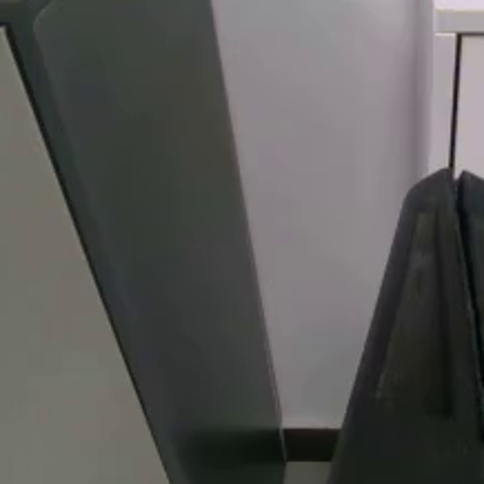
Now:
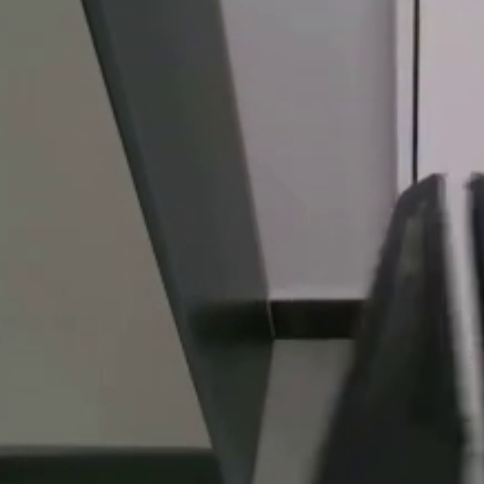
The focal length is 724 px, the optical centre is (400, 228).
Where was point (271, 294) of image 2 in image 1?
[285, 422]
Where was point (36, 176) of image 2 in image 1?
[49, 418]
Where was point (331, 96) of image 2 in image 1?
[350, 249]
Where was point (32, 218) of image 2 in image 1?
[45, 449]
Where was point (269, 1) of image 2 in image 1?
[288, 166]
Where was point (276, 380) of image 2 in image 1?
out of view
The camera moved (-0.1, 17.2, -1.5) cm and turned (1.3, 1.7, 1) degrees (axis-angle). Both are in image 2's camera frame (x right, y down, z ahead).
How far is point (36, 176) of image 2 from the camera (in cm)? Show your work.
Match in image 1: (49, 418)
Lens distortion: small
Corrected for the turn = (49, 418) rotated by (-1.3, -1.7, -1) degrees = (23, 445)
Shift in y = 445 − 176 = 269 px
Pixels from centre = 445 − 228 = 217 px
Depth = (focal length × move down − pixels from centre × move ahead) ÷ shift = (724 × 17.2 − 217 × (-1.5)) ÷ 269 = (12452.8 − (-325.5)) ÷ 269 = 12778.3 ÷ 269 = 47.5 cm
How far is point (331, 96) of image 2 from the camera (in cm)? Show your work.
Match in image 1: (350, 249)
Lens distortion: small
Corrected for the turn = (350, 249) rotated by (-1.3, -1.7, -1) degrees = (329, 267)
Shift in y = 267 − 96 = 171 px
Pixels from centre = 267 − 228 = 39 px
Depth = (focal length × move down − pixels from centre × move ahead) ÷ shift = (724 × 17.2 − 39 × (-1.5)) ÷ 171 = (12452.8 − (-58.5)) ÷ 171 = 12511.3 ÷ 171 = 73.2 cm
